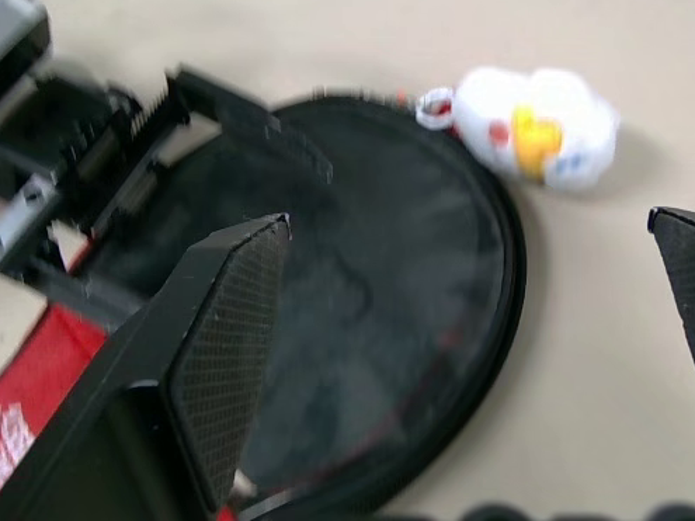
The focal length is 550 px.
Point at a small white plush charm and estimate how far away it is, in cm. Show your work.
Location: (541, 127)
Endpoints: (503, 173), (532, 73)
Span in pixels = sqrt((532 - 503)**2 + (173 - 73)**2) = 104 px
True span ~ 4.4 cm
Distance from the camera = focal length * true span / span in pixels = 550 * 4.4 / 104 = 23.3 cm
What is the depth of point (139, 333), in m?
0.064
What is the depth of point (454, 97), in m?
0.249
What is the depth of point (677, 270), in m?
0.096
